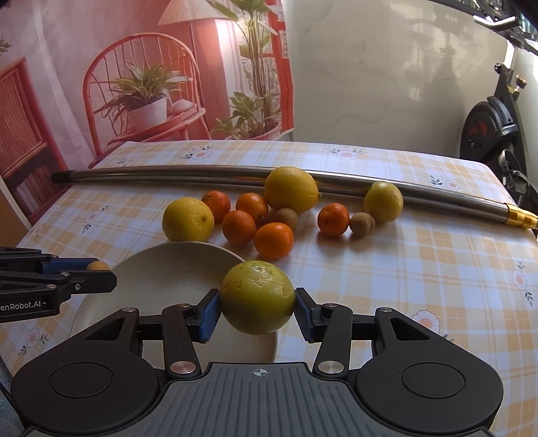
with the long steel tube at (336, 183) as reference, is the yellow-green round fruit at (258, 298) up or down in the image down
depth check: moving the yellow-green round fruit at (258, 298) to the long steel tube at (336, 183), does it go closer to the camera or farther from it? farther
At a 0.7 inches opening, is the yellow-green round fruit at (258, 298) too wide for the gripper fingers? yep
